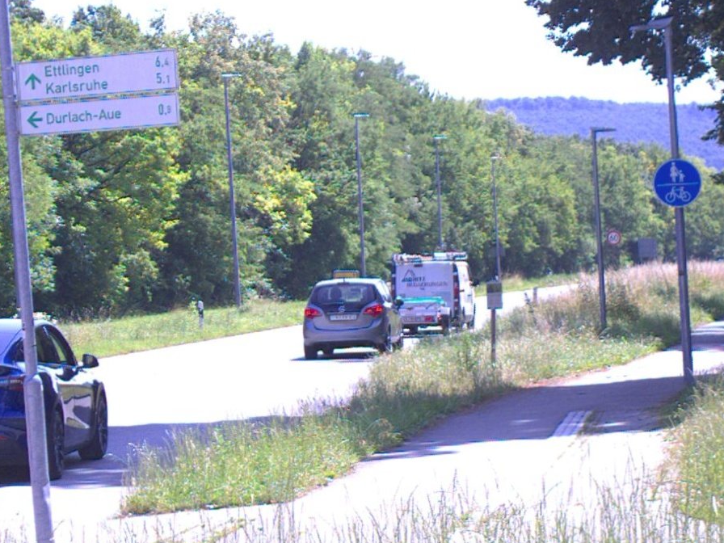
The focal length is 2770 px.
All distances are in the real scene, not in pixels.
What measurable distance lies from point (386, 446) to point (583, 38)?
13305 mm

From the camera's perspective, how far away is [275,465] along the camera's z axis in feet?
73.6

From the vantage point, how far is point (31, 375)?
26273 millimetres

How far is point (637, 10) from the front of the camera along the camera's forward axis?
37.9 m

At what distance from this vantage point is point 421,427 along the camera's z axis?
93.2 feet

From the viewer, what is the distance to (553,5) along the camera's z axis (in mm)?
38211

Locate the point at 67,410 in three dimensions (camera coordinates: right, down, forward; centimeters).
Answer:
(-285, 133, 2666)

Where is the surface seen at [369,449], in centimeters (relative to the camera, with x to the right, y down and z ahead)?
(7, 160, 2507)

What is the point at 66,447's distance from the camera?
1046 inches

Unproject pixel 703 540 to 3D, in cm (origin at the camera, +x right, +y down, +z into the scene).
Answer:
(117, 92, 953)

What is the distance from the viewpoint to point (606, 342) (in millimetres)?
46519

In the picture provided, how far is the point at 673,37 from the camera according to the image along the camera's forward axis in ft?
125

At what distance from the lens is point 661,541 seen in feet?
31.0
